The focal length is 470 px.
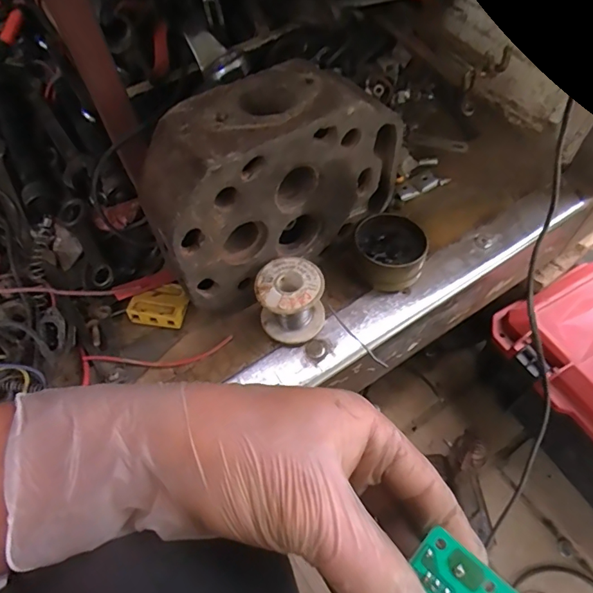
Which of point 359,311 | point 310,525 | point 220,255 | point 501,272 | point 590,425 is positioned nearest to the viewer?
point 310,525

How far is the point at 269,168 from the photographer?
0.317 m

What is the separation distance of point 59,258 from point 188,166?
0.685 ft

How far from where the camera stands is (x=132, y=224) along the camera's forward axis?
0.439m

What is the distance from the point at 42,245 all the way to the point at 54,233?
0.025 metres

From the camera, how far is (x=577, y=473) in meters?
0.565

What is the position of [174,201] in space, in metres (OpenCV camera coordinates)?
(-0.080, -0.062, 0.306)

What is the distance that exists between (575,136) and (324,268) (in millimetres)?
283

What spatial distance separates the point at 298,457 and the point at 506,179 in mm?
429

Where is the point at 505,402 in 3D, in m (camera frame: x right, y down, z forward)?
(0.282, 0.143, 0.632)

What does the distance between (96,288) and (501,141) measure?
44.1 cm

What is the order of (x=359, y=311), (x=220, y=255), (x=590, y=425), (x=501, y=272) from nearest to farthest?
(x=220, y=255) < (x=359, y=311) < (x=501, y=272) < (x=590, y=425)

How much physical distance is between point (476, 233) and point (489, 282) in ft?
0.170

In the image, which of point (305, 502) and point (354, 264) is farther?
point (354, 264)

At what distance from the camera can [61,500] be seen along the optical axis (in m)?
0.162

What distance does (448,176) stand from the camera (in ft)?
1.604

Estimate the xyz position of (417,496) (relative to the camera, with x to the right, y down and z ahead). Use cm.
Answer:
(5.0, 8.2, 19.2)

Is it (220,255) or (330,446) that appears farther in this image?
(220,255)

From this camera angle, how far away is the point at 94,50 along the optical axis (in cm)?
36.0

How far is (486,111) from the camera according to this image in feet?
1.733

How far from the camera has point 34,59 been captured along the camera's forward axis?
55.1cm

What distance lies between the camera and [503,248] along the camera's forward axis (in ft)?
1.473

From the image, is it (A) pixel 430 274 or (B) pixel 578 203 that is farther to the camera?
(B) pixel 578 203
